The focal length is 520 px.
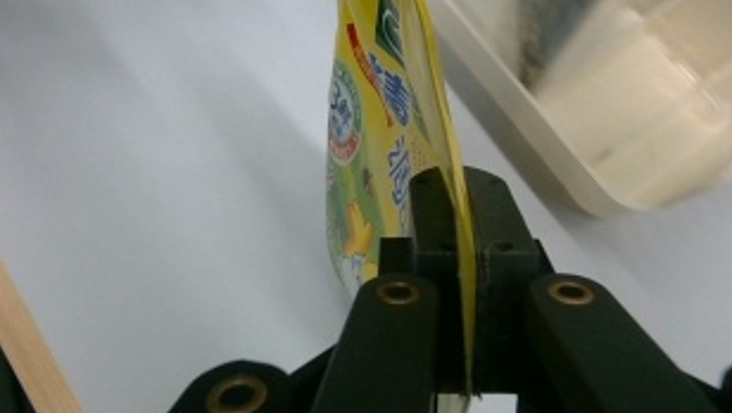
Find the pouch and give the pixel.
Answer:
(381,115)

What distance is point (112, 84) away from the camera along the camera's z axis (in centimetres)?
32.2

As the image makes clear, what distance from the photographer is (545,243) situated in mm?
297

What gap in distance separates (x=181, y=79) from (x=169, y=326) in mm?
147

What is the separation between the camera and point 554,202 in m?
0.303

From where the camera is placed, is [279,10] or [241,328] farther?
[279,10]

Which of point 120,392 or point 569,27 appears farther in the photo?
point 120,392

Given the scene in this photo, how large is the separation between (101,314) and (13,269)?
5.5 cm

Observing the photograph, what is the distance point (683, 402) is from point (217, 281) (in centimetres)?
26.7

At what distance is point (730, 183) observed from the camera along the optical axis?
12.02 inches

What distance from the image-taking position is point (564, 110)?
314 millimetres

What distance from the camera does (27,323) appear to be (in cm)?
28.7

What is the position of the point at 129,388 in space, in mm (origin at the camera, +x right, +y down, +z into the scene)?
(-119, 92, 278)

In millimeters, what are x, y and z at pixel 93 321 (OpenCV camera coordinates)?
(-142, 60, 286)

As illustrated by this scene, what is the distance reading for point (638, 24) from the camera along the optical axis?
32.7cm

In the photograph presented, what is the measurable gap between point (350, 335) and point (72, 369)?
270 millimetres

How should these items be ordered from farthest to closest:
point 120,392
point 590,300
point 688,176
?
point 688,176 > point 120,392 > point 590,300

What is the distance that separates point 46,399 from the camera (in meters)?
0.277
